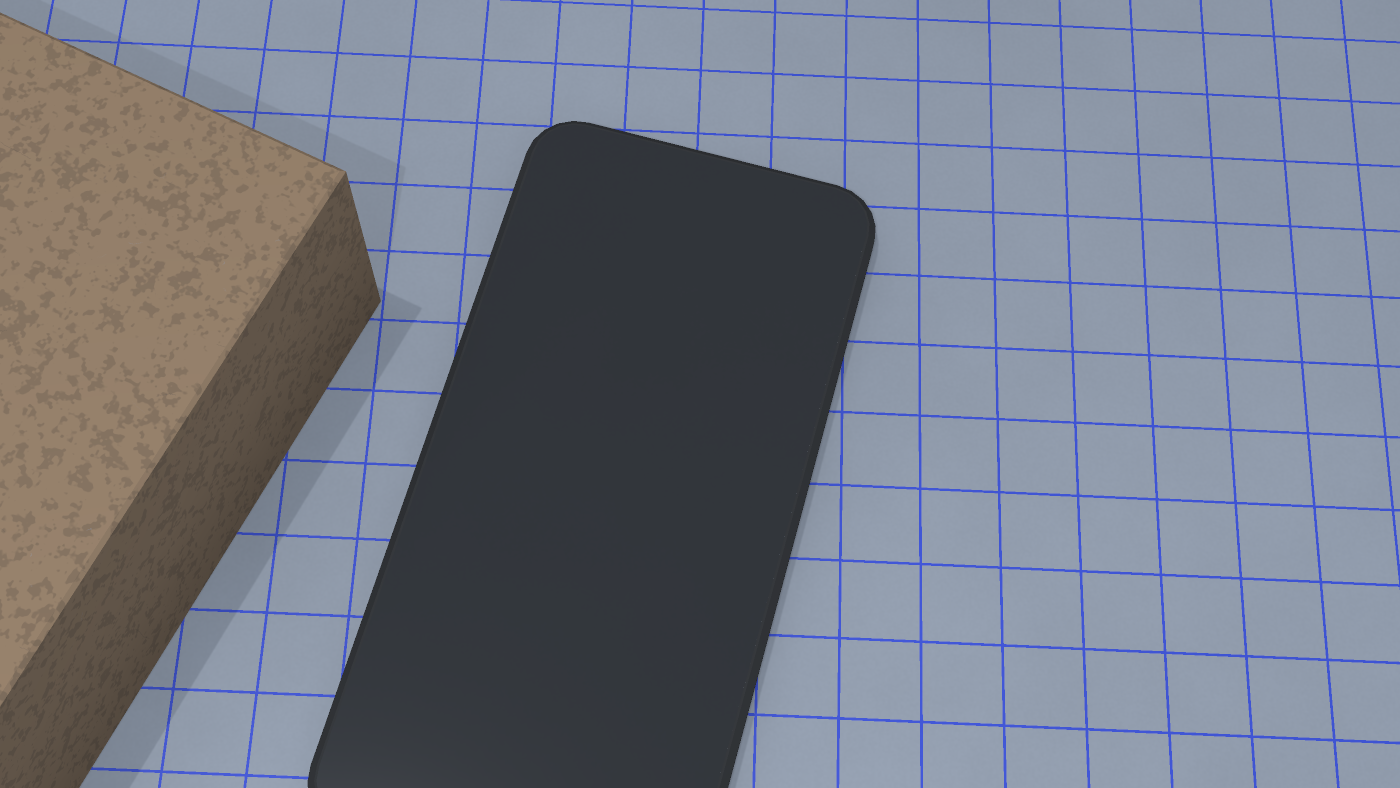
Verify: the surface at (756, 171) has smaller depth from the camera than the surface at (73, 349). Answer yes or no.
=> No
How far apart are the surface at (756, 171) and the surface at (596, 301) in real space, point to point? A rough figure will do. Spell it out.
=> Five centimetres
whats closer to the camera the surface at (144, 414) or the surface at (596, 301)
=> The surface at (144, 414)
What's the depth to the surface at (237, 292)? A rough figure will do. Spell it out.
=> Thirty-seven centimetres
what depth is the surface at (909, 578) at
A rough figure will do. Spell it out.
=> Forty-one centimetres
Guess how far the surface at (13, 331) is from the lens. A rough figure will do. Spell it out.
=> Thirty-six centimetres
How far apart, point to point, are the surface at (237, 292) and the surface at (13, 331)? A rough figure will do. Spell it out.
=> Four centimetres
